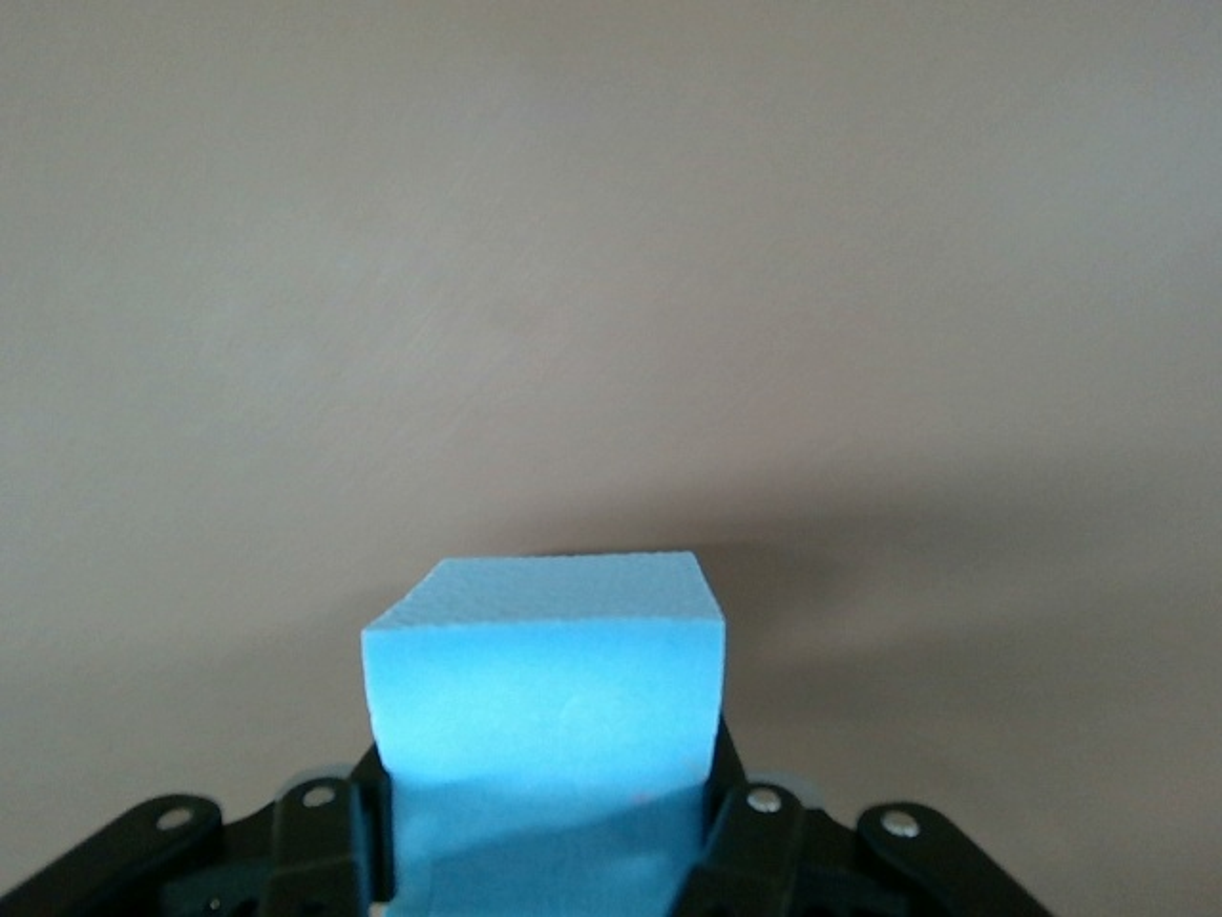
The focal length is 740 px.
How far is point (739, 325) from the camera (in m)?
0.215
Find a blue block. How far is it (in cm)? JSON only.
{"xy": [545, 688], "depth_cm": 12.2}
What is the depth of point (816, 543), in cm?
21.9
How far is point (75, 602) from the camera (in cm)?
21.7
